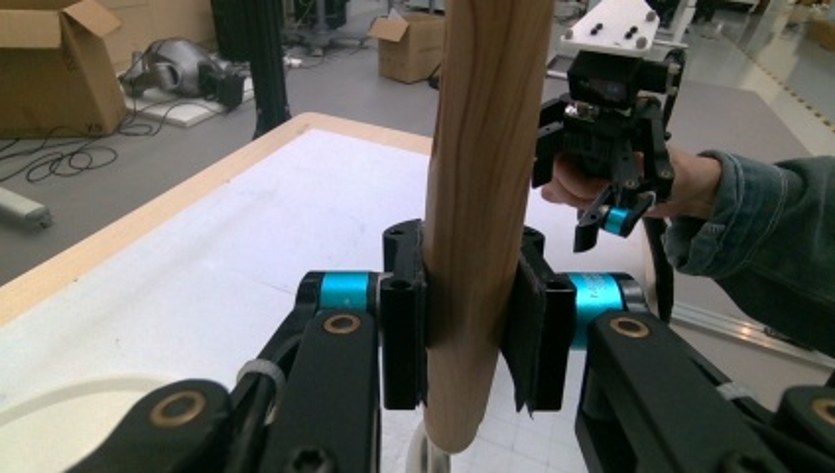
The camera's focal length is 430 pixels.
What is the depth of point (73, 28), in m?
1.693
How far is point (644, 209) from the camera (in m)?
0.263
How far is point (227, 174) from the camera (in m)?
0.583
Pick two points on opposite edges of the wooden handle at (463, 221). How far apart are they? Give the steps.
Real size ≈ 1.8 cm
Endpoints: (426, 217), (520, 229)
Size in pixels = √((520 − 426)² + (229 − 217)²) = 95 px
